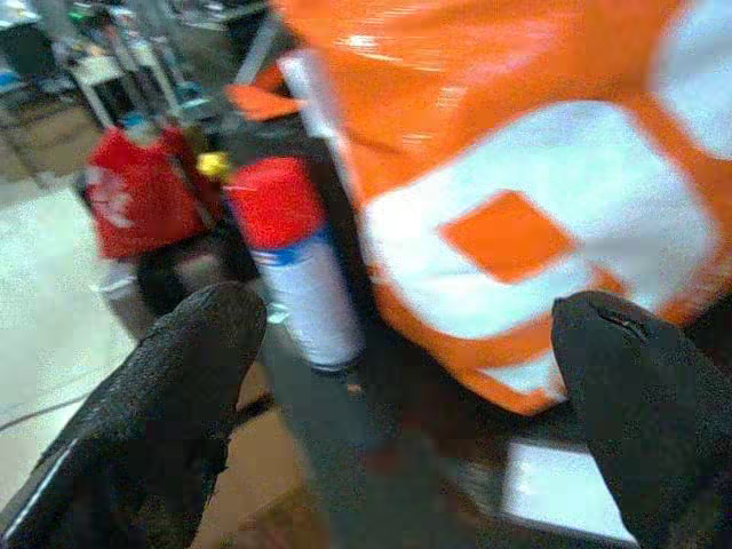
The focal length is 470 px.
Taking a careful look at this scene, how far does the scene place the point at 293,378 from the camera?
16.73 inches

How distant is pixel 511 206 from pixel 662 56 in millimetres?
91

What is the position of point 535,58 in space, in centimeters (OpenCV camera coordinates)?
(7.1, -9.3, 19.9)

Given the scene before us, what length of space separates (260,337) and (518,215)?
174 mm

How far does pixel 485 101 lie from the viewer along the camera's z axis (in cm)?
20.7

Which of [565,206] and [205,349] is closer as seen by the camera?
[205,349]

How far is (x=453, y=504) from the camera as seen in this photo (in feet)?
1.00

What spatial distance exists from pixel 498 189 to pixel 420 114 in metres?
0.05

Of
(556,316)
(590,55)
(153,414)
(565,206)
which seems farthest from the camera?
(565,206)

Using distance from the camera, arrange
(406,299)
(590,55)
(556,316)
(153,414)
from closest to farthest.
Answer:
1. (153,414)
2. (556,316)
3. (590,55)
4. (406,299)

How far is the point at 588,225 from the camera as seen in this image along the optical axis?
245 mm

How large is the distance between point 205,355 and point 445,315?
0.22 m

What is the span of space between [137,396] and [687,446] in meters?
0.07

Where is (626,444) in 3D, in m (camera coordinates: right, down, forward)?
(0.041, 0.027, 0.074)

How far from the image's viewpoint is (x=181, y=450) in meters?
0.07

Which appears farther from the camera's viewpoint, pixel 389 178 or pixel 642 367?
pixel 389 178

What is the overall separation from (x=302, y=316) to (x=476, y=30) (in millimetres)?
241

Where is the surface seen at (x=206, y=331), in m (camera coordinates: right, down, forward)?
(-0.027, 0.009, 0.077)

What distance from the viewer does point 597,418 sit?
82mm

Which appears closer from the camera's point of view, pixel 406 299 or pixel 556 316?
pixel 556 316

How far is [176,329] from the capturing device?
7.4 cm

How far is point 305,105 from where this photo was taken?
0.822 ft

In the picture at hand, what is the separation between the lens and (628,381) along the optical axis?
0.07m
